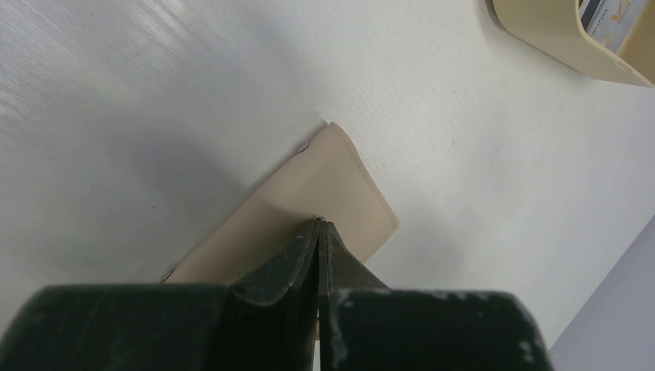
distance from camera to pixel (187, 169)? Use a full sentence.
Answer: Pixel (187, 169) lies at roughly 11.9 cm from the camera.
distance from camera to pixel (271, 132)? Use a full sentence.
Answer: Pixel (271, 132) lies at roughly 13.1 cm from the camera.
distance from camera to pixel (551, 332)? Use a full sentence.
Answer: Pixel (551, 332) lies at roughly 56.0 cm from the camera.
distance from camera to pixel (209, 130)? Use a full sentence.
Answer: Pixel (209, 130) lies at roughly 11.8 cm from the camera.
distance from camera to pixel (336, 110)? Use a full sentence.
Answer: Pixel (336, 110) lies at roughly 14.4 cm from the camera.
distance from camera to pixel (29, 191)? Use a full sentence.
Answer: Pixel (29, 191) lies at roughly 9.7 cm from the camera.
